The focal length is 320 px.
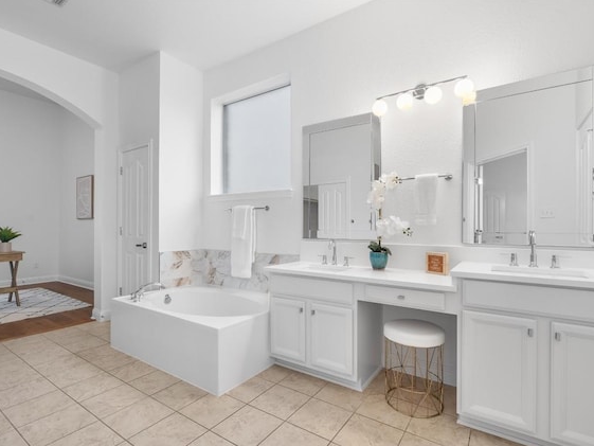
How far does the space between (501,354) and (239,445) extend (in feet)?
4.53

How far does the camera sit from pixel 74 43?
3.26 meters

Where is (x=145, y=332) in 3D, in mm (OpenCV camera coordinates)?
(-1219, 879, 2632)

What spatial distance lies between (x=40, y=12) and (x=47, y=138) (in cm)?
389

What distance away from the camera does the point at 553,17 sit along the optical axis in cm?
191

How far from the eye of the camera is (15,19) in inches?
113

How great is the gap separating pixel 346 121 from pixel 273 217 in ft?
3.67

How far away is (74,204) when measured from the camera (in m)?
5.79

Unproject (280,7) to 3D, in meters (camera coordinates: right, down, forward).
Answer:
(-0.14, -1.76, 2.66)

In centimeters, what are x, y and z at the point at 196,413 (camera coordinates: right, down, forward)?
(-59, 112, 191)

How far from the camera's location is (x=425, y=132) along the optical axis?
91.6 inches

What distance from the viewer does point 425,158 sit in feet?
7.63

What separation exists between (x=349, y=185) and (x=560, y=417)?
1.86 meters

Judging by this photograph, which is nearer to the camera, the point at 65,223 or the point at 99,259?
the point at 99,259

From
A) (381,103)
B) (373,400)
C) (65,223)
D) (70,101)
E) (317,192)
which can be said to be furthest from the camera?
(65,223)

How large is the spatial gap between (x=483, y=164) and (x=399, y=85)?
0.86m

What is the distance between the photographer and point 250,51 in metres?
3.33

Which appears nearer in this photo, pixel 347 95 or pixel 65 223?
pixel 347 95

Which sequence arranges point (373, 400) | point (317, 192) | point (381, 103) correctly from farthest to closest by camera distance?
point (317, 192), point (381, 103), point (373, 400)

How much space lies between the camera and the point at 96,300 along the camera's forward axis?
3805 mm

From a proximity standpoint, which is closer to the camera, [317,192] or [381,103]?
[381,103]

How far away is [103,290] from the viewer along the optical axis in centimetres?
374

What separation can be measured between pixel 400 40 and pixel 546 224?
1.63 m
